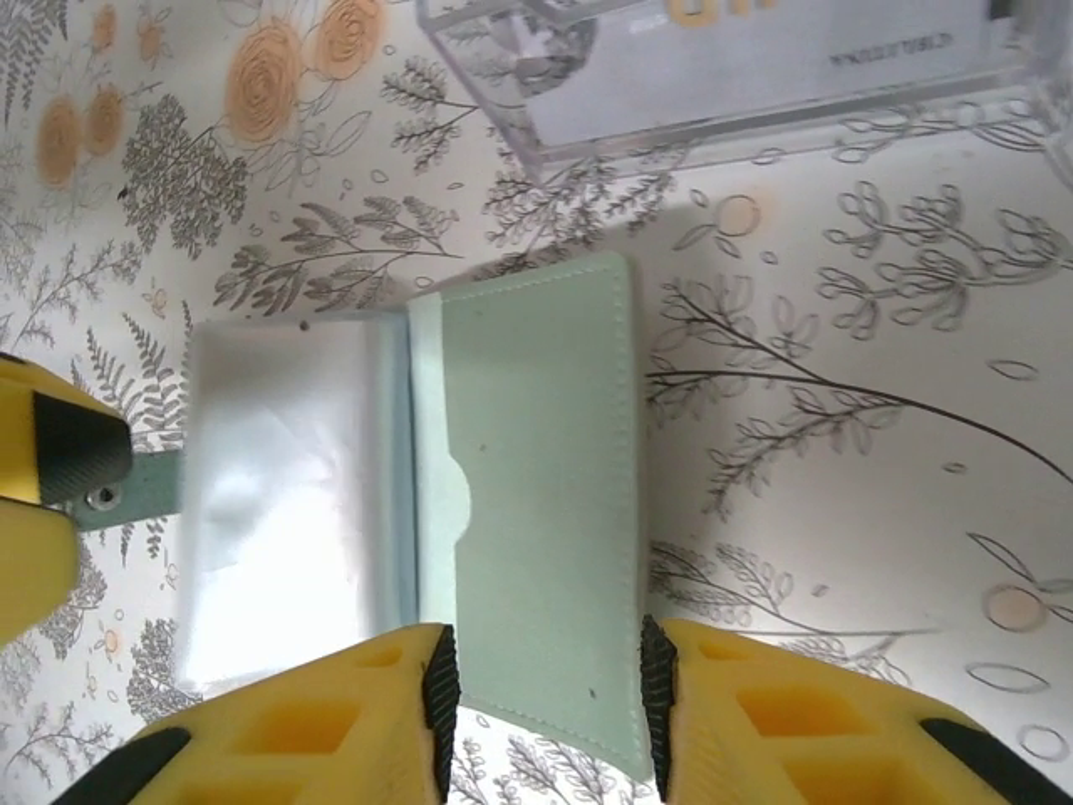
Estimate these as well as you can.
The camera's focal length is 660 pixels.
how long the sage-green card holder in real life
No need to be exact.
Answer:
4in
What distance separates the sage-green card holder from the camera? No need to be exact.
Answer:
6in
